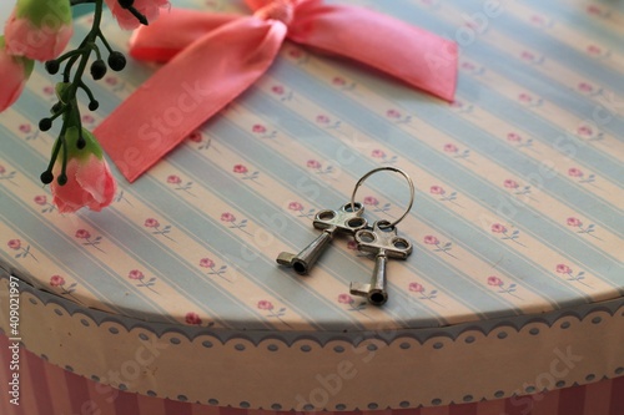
Find the distance between the pink flower located at column 82, row 176 and the camera. No need to be exact. Write numbers in words. four hundred seven millimetres
What's the z-distance of the key ring from the camera? No need to be exact. Write numbers in words. four hundred thirty-one millimetres
What's the 3D distance the silver key located at column 325, row 238 to the ornate key head located at column 383, row 241? No need to be exact. Write numbers in words. fifteen millimetres
How far is the ornate key head located at column 383, row 241 from me, looking through this camera? No need to be exact. Write numbers in words. four hundred fourteen millimetres
For this image, determine the depth of the silver key located at column 325, row 238. No need to be exact. Write numbers in words. four hundred fourteen millimetres
Please tell me the depth of the ribbon tail located at column 189, row 92 as seen from the camera. No need to be exact. Write numbers in words. four hundred sixty-five millimetres
